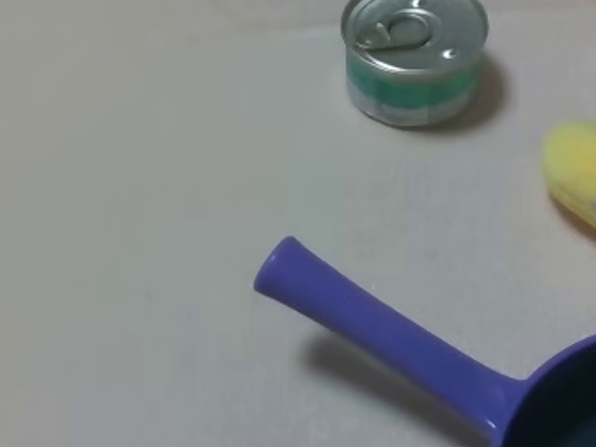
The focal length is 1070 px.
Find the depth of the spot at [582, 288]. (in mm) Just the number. 429
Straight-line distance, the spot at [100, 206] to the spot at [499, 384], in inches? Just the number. 7.6
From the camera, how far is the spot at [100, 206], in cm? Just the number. 46.3
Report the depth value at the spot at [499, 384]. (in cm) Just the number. 36.4
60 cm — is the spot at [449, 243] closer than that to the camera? Yes.
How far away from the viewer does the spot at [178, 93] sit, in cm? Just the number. 50.2
